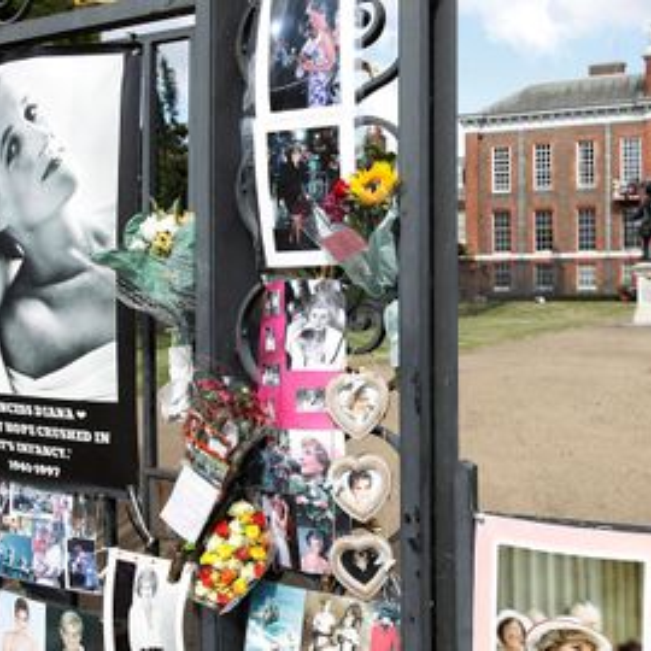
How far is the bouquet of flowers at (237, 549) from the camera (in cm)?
301.2
